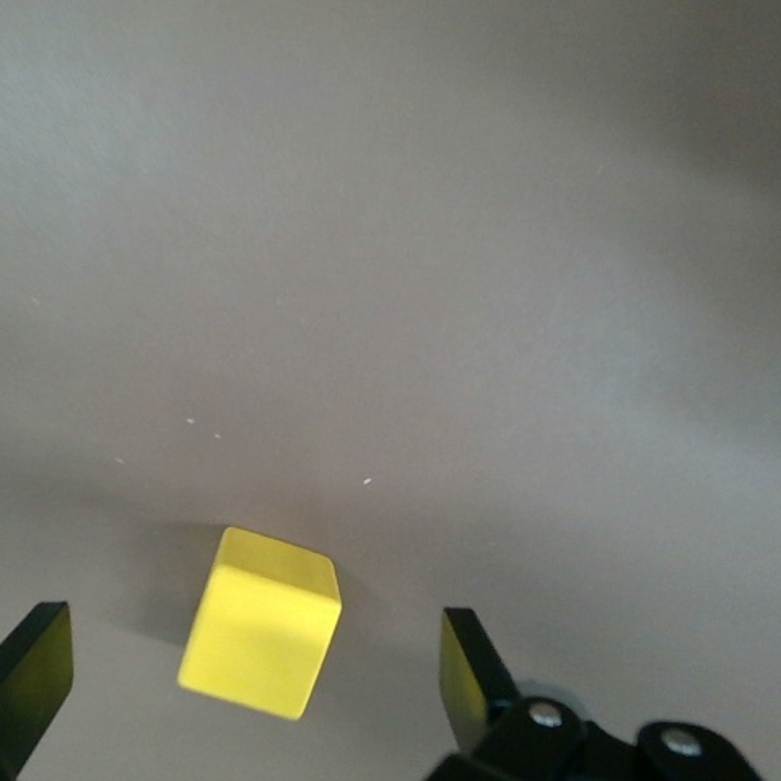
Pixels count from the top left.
**Question:** I need the width of the block located at 262,622. Tell me briefly.
**Answer:** Around 50 mm across.

**Question:** From the camera, how far is the block located at 262,622? Tell me briefly.
**Answer:** About 227 mm.

